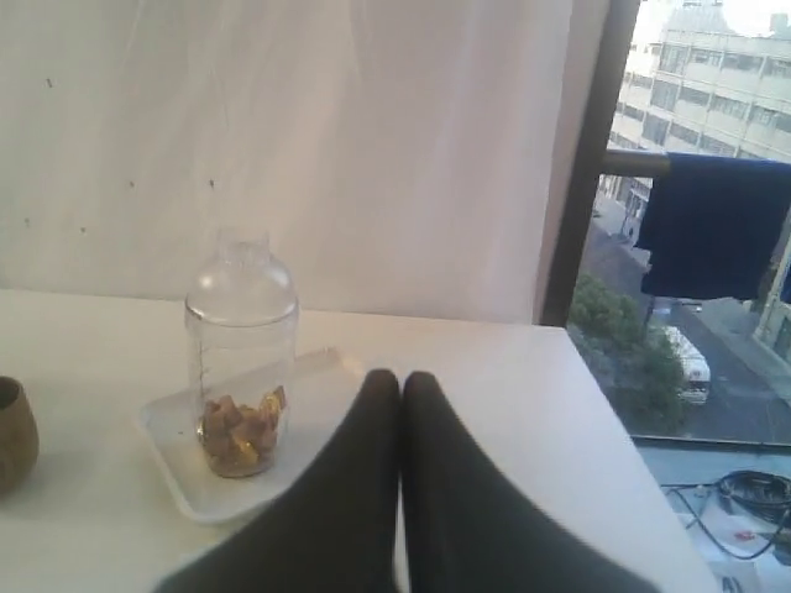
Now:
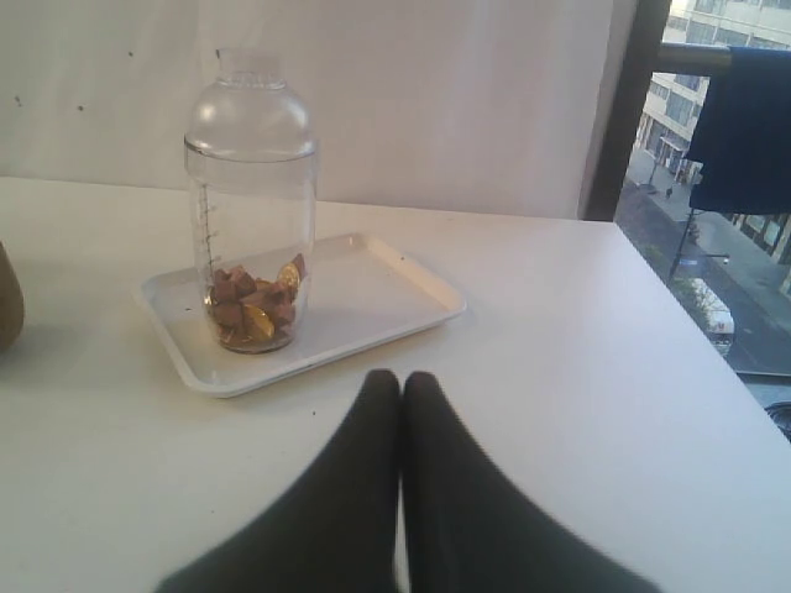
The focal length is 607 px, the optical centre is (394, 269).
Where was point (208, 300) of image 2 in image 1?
[200, 431]
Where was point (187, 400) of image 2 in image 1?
[181, 528]
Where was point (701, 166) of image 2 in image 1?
[650, 254]
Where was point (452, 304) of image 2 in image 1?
hidden
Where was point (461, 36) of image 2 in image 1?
[424, 174]
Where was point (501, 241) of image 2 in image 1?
[461, 350]
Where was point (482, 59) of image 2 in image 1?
[443, 193]
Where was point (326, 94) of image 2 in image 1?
[306, 219]
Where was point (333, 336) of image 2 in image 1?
[309, 457]
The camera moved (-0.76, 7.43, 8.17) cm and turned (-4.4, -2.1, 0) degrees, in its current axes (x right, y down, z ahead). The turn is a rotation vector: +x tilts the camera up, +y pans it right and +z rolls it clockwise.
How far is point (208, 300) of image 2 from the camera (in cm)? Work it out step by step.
In image 1: (200, 431)
Lens distortion: small
Without the rotation = (200, 431) rotated by (4.4, 2.1, 0) degrees = (227, 381)
Parallax in y = 381 - 300 = 81 px
Pixels from centre = 381 - 269 = 112 px
Depth = (focal length × move down - pixels from centre × move ahead) / parallax = (607 × 7.43 - 112 × 8.17) / 81 = (4510.01 - 915.04) / 81 = 3594.97 / 81 = 44.4 cm
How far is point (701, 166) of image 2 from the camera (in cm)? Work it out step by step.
In image 1: (650, 254)
Lens distortion: small
Without the rotation = (650, 254) rotated by (4.4, 2.1, 0) degrees = (678, 207)
Parallax in y = 207 - 166 = 41 px
Pixels from centre = 207 - 269 = -62 px
Depth = (focal length × move down - pixels from centre × move ahead) / parallax = (607 × 7.43 - (-62) × 8.17) / 41 = (4510.01 - (-506.54)) / 41 = 5016.55 / 41 = 122.4 cm
